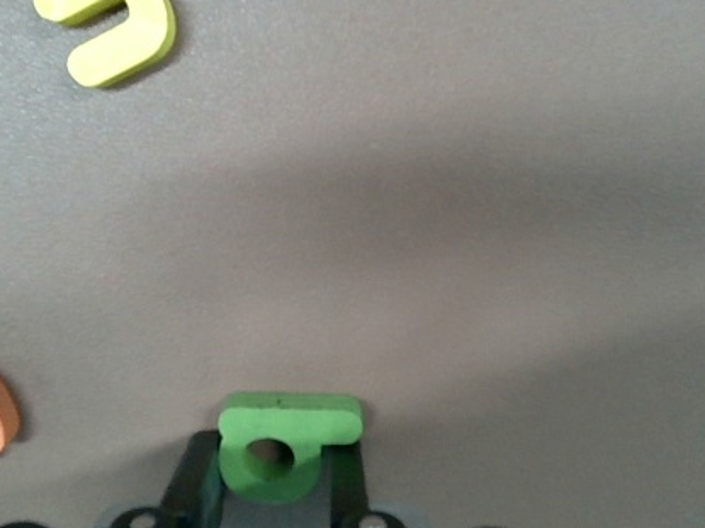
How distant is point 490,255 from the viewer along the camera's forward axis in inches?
5.86

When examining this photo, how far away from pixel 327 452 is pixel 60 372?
65 mm

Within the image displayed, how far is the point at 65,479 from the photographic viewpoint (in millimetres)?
158

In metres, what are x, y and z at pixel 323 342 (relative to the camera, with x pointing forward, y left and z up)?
(0.152, 0.007, -0.018)

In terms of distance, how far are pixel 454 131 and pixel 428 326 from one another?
4.4cm

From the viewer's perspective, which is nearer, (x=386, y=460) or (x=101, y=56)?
(x=101, y=56)

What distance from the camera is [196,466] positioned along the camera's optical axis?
5.58 inches

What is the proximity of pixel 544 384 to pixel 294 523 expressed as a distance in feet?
0.225

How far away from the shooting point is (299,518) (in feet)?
0.530

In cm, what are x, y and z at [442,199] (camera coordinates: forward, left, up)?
(14.6, -2.0, 1.4)

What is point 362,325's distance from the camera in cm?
15.2

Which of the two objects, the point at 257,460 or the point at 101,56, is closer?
the point at 101,56

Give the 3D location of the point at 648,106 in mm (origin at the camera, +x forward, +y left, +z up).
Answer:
(143, -64, 34)

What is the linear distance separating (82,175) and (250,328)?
0.051 metres

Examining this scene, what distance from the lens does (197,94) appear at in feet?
0.458

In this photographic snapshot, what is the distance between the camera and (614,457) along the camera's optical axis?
16.0 cm

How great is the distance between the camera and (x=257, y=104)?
0.140 metres

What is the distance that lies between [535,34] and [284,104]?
0.182 ft

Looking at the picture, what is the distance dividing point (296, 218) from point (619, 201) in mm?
71

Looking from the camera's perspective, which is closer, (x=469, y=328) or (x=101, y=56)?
(x=101, y=56)

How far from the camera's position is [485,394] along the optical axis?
0.511 feet
